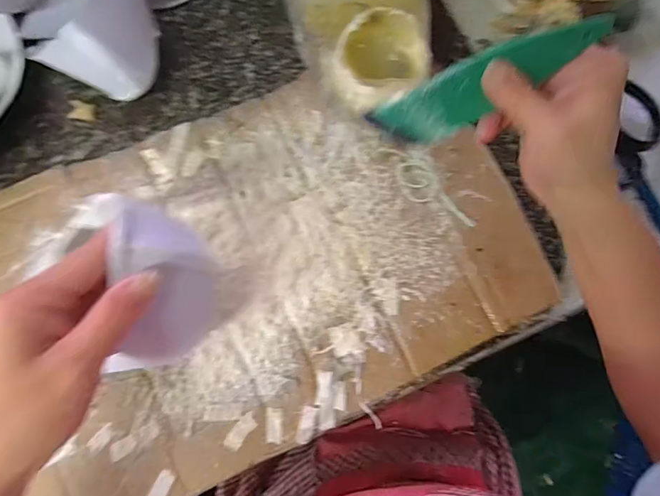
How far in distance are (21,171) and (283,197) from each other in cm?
21.7

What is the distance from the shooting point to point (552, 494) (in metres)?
0.977

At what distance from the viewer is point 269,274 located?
31.3cm

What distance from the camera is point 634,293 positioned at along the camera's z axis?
0.235 meters

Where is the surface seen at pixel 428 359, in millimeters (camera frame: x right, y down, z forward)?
(77, 88, 311)

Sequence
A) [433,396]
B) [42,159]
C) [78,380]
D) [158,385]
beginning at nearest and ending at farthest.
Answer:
[78,380] < [158,385] < [42,159] < [433,396]

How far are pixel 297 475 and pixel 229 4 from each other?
1.425ft

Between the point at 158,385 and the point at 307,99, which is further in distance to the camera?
the point at 307,99

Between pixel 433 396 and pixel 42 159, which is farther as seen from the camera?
pixel 433 396

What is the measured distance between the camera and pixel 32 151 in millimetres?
341

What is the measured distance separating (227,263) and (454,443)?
0.890ft

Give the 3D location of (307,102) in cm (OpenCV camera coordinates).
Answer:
(-1.9, -12.4, 34.5)

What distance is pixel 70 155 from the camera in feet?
1.121

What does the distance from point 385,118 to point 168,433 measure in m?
0.274

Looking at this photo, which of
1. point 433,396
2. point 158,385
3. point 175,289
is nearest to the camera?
point 175,289

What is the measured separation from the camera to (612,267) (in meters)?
0.240

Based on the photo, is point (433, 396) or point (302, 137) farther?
point (433, 396)

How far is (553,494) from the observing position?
97.6 cm

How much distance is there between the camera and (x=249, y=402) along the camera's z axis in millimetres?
300

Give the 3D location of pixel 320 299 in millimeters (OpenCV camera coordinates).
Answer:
(-7, 41, 316)

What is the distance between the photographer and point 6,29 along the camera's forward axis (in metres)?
0.336

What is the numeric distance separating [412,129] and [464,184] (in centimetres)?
9.4

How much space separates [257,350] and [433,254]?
6.31 inches
